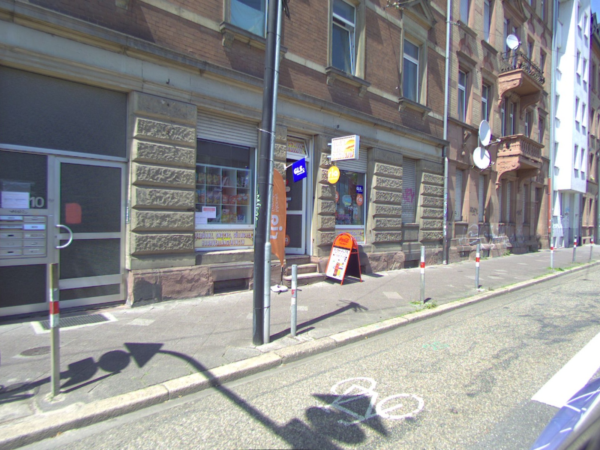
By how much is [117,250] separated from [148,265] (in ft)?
1.74

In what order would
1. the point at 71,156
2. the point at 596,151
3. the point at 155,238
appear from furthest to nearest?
the point at 596,151
the point at 155,238
the point at 71,156

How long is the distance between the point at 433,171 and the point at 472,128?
3.49 meters

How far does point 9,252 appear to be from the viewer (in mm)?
4864

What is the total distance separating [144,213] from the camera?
586cm

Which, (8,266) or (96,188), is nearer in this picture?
(8,266)

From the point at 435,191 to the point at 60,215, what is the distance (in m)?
10.8

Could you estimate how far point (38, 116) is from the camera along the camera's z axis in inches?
198

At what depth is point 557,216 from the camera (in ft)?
74.3

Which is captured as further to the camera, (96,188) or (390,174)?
(390,174)

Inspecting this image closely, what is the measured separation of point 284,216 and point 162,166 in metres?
3.09

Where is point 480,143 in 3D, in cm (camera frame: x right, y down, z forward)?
(691, -303, 1475)

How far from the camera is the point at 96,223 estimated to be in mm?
5567

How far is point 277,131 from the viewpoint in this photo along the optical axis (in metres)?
4.41

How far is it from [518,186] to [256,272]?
1569 centimetres

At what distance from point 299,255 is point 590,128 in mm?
25799

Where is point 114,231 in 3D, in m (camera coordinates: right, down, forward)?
(-2.96, 0.10, 5.76)

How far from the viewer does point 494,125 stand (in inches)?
629

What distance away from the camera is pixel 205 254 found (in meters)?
6.68

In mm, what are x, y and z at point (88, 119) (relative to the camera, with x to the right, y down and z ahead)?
(-3243, -1564, 5499)

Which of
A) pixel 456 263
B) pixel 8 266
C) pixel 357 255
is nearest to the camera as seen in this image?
pixel 8 266

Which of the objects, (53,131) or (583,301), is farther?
(583,301)

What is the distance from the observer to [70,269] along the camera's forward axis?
534 cm
